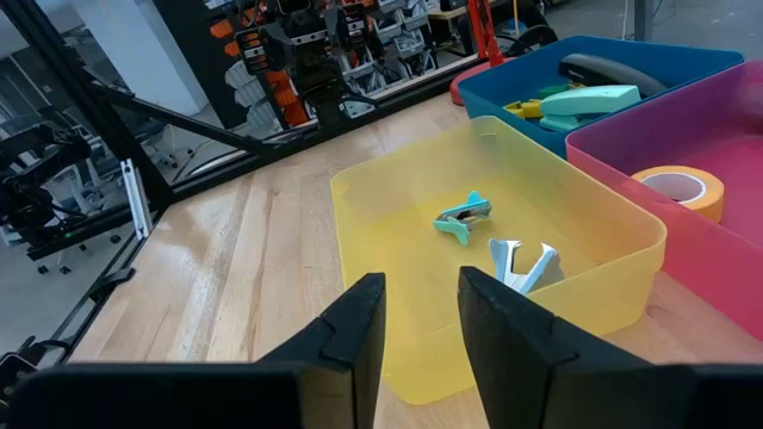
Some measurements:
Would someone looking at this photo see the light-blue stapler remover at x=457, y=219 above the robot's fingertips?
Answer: Yes
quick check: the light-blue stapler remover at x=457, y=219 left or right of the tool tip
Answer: Right
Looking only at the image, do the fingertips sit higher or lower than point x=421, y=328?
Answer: Higher
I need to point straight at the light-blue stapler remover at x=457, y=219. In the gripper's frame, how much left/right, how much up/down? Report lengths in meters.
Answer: Right 0.054 m; down 0.064 m
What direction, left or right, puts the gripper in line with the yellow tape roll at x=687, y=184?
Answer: Right
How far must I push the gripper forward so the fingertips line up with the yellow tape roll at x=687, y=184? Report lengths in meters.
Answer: Approx. 0.174 m
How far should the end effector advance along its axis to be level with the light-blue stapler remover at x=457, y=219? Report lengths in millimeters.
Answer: Approx. 218 mm
